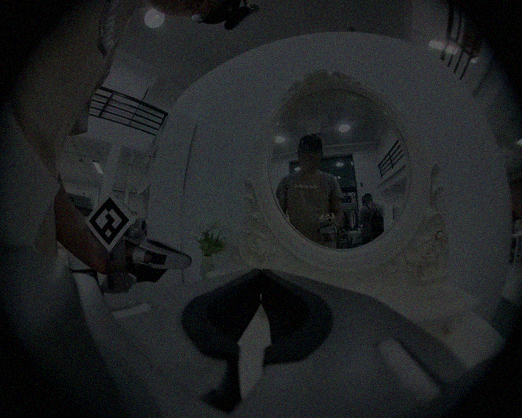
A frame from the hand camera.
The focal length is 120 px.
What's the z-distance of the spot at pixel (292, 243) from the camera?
It's about 34.0 cm away.

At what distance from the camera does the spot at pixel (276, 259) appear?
It's about 37.4 cm away.

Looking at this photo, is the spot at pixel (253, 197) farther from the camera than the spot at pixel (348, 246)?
Yes.

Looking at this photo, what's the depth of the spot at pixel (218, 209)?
62.3 cm.

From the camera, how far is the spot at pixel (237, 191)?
Around 55.5 cm.

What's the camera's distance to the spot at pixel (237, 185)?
I'd say 55.9 cm.

